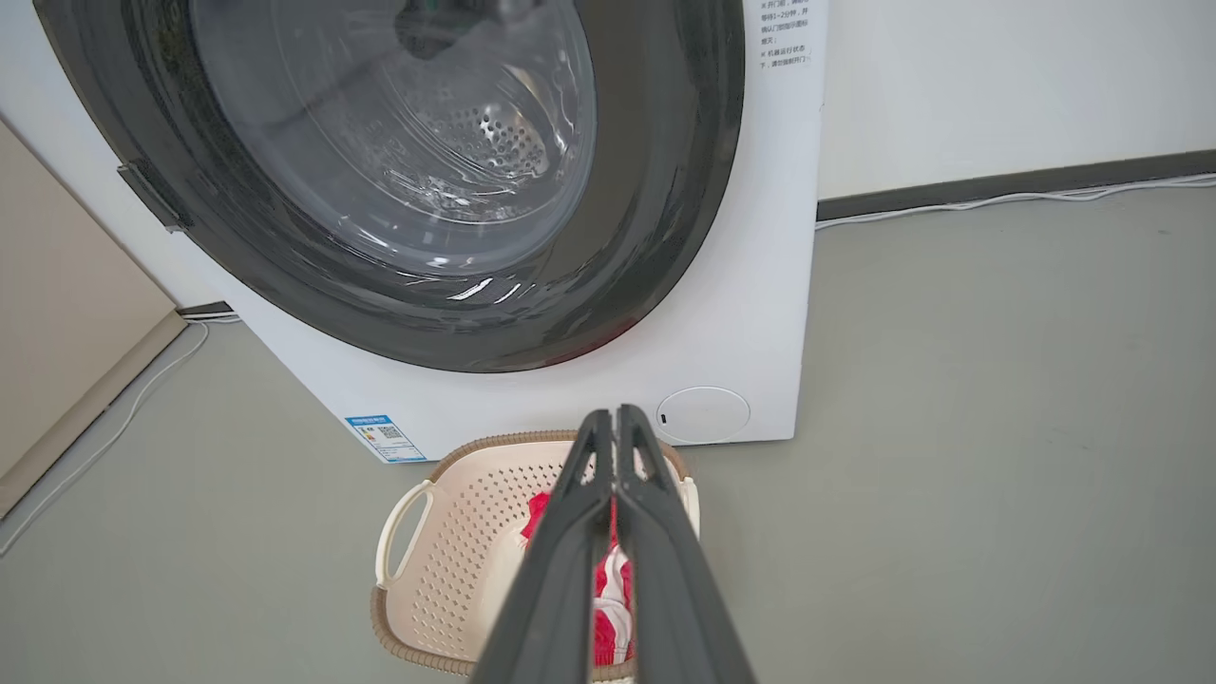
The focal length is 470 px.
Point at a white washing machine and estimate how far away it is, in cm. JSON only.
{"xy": [479, 188], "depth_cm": 44.9}
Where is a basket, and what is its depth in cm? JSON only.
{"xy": [437, 599], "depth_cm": 53.4}
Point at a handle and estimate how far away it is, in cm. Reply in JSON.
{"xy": [424, 487], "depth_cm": 55.3}
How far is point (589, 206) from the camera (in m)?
0.39
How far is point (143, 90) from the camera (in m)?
0.34
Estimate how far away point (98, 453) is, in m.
1.05
